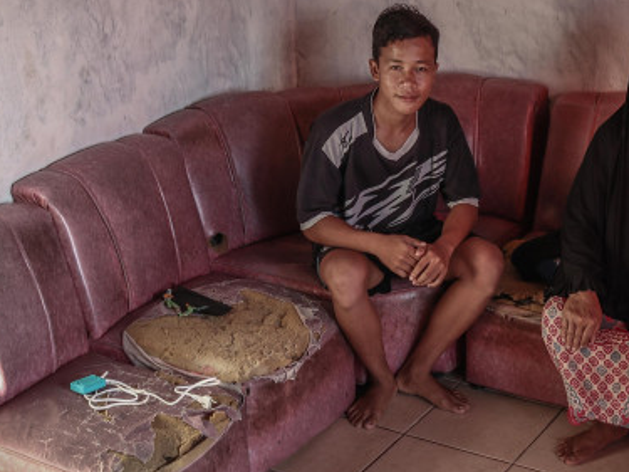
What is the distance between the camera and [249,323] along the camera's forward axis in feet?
11.4

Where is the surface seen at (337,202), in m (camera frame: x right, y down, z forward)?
(0.08, -0.11, 3.77)

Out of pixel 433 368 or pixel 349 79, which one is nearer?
pixel 433 368

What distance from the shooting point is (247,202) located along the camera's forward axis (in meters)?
4.13

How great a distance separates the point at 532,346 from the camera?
3.70 meters

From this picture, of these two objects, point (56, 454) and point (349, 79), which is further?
point (349, 79)

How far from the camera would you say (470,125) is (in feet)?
14.1

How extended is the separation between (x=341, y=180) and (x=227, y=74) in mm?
991

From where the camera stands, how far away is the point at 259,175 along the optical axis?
13.7ft

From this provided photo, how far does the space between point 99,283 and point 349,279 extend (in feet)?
2.45

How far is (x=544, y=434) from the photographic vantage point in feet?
12.0

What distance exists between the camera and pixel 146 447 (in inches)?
115

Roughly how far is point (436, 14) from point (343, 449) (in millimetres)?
1870

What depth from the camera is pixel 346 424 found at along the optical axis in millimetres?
3750

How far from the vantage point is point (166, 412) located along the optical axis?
9.99 ft

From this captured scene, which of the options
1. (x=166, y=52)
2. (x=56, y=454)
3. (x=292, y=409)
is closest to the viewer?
(x=56, y=454)

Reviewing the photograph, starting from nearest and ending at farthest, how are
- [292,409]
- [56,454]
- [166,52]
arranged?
[56,454] < [292,409] < [166,52]

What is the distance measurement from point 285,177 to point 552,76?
1103 mm

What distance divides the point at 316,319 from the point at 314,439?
1.33ft

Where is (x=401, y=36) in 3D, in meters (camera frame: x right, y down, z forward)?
(0.27, -0.62, 3.54)

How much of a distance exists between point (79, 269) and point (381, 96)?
108 centimetres

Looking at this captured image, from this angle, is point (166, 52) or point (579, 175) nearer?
point (579, 175)

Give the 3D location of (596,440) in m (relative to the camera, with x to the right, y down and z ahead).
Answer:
(0.87, 0.63, 3.49)
